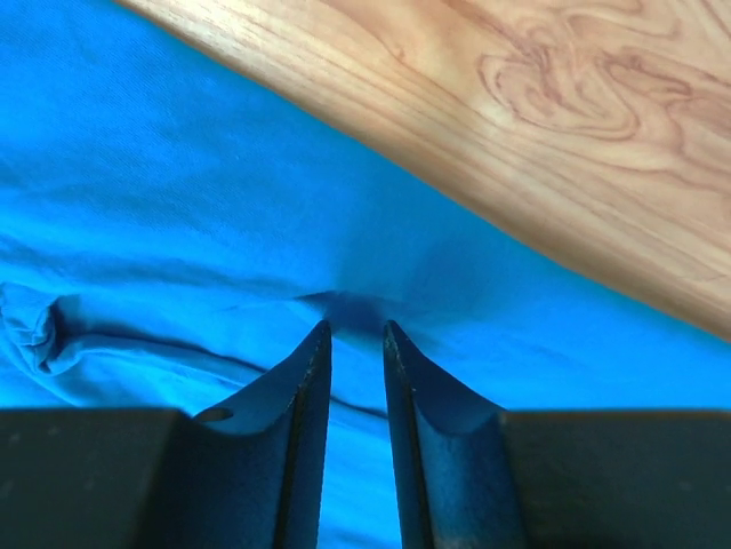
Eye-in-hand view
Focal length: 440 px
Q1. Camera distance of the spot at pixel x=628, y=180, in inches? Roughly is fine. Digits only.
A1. 5

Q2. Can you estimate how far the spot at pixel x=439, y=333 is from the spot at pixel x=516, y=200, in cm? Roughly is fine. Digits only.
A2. 5

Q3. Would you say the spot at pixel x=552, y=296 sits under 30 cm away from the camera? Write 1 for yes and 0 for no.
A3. 1

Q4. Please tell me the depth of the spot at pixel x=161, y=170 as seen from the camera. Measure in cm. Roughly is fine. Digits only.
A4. 12

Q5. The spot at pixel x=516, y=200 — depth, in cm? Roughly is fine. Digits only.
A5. 13

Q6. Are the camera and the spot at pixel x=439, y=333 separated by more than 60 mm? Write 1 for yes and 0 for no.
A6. 1

